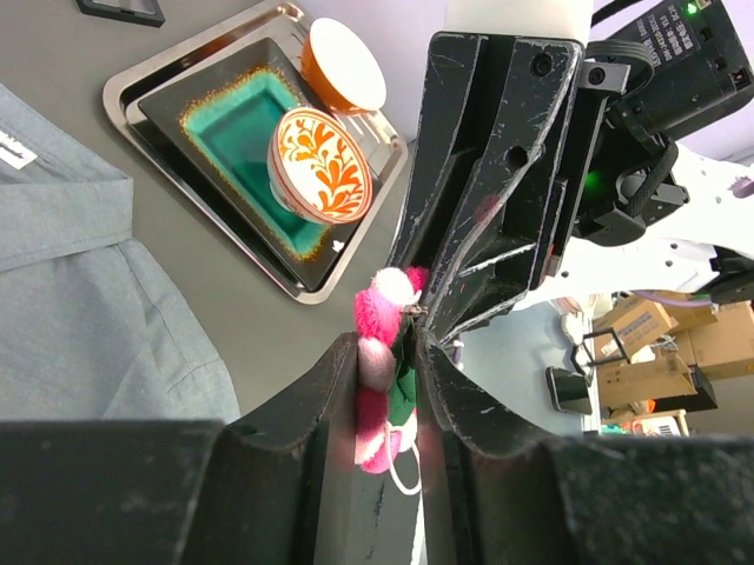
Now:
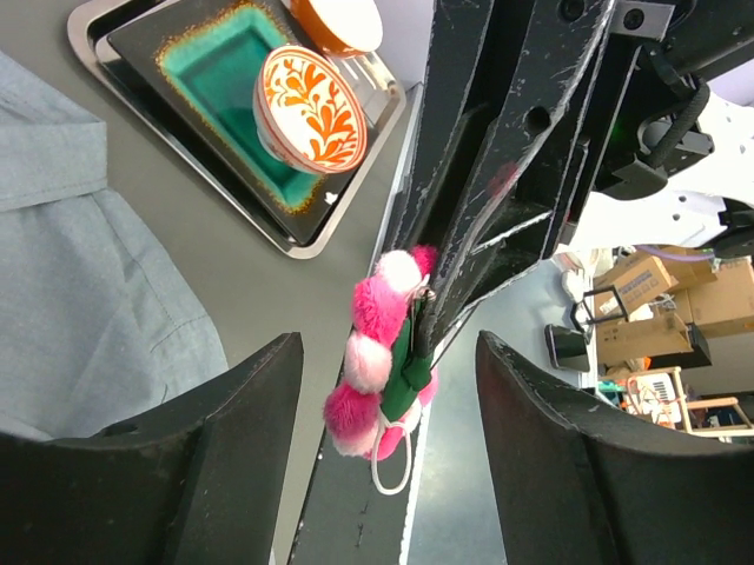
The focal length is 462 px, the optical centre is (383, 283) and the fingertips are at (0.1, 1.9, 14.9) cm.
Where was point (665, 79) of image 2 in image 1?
[637, 137]
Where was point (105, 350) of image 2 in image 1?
[125, 392]
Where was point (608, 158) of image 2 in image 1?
[589, 204]
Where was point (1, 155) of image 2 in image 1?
[40, 210]
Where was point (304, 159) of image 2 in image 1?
[313, 210]
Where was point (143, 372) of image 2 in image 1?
[161, 413]
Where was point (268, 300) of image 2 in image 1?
[277, 344]
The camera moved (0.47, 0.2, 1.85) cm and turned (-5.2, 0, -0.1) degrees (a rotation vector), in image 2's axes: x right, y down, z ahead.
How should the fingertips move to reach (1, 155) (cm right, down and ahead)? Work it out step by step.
In image 1: (40, 210)
Lens distortion: small
Without the rotation = (40, 210) rotated by (5.2, 0, 0.1) degrees = (34, 166)
Parallax in x = 34 - 1 = 33 px
Pixels from centre = 34 - 383 = -349 px
Depth = (focal length * move right - pixels from centre * move ahead) / parallax = (462 * 0.47 - (-349) * 1.85) / 33 = (217.14 - (-645.65)) / 33 = 862.79 / 33 = 26.1 cm
Right of the camera ~ -21.8 cm
Down from the camera ~ -7.3 cm
Offset = (right, down, depth) - fingertips = (-21.8, -7.3, 26.1) - (0.1, 1.9, 14.9) = (-21.9, -9.2, 11.2) cm
Between the fingers? no
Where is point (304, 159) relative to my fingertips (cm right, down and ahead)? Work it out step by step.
In image 1: (313, 210)
Lens distortion: small
Without the rotation = (313, 210) rotated by (5.2, 0, 0.1) degrees = (312, 166)
Parallax in x = 312 - 304 = 8 px, too small to triangulate
Depth by eye ~ 37.8 cm
Right of the camera = (x - centre x) * depth / focal length = (304 - 383) * 37.8 / 462 = -6.5 cm
Down from the camera = (y - centre y) * depth / focal length = (159 - 283) * 37.8 / 462 = -10.1 cm
Offset = (right, down, depth) - fingertips = (-6.5, -10.1, 37.8) - (0.1, 1.9, 14.9) = (-6.6, -12.0, 22.9) cm
Between the fingers? no
